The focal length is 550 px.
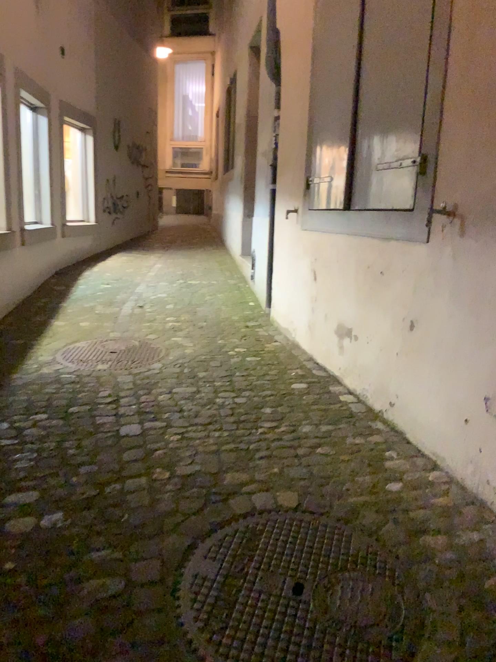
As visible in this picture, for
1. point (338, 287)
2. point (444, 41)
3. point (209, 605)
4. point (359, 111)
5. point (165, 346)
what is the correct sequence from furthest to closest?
1. point (165, 346)
2. point (338, 287)
3. point (359, 111)
4. point (444, 41)
5. point (209, 605)

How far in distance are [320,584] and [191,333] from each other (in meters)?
2.55

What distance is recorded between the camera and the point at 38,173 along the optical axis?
4.86 m

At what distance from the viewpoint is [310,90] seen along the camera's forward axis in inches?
138

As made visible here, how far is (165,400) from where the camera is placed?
9.41ft

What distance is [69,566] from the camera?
66.8 inches

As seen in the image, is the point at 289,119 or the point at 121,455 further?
the point at 289,119

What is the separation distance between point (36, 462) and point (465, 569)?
167 cm

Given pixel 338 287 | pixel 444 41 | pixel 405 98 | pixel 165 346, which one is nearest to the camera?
pixel 444 41

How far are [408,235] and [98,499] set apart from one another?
170 centimetres

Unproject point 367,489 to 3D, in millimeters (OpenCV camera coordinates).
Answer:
(467, 642, 2133)

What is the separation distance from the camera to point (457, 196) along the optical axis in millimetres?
2135

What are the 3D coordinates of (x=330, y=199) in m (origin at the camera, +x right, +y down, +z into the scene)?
(0.49, -0.73, 3.23)

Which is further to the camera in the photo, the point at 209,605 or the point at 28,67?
the point at 28,67

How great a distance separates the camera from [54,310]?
4.48 metres

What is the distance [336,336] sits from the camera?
3264mm

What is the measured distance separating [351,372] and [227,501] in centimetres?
130

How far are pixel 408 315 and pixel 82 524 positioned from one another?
1608mm

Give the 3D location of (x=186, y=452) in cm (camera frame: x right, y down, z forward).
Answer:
(-26, 56, 236)

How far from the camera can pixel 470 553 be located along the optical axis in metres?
1.80

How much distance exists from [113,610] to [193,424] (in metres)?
1.12

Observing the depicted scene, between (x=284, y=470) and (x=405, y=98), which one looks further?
(x=405, y=98)

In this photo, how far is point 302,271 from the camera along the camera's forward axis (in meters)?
3.79
